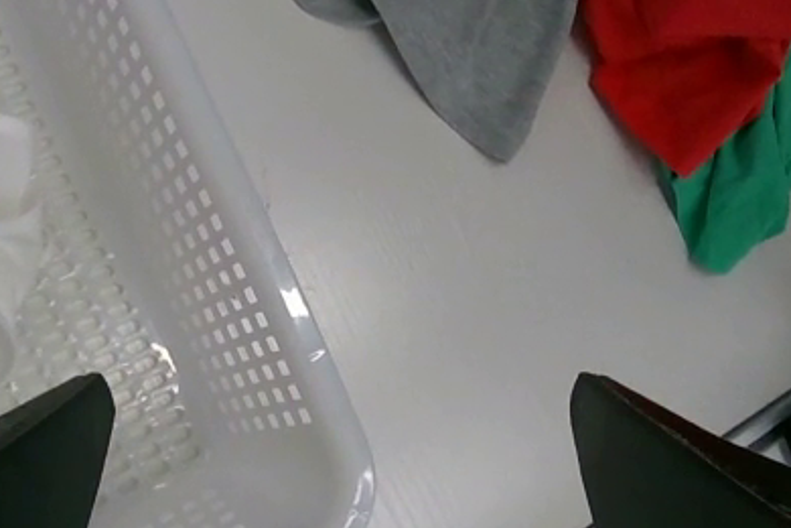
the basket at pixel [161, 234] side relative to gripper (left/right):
left
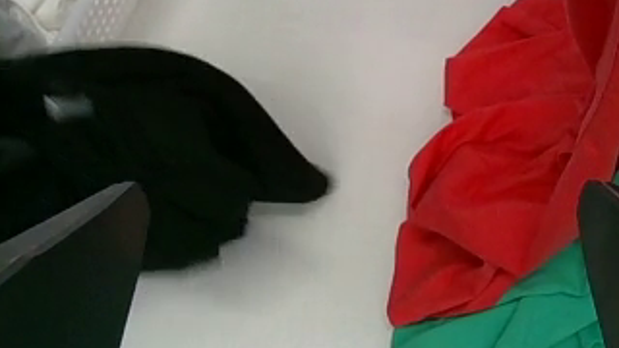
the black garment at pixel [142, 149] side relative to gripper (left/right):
left
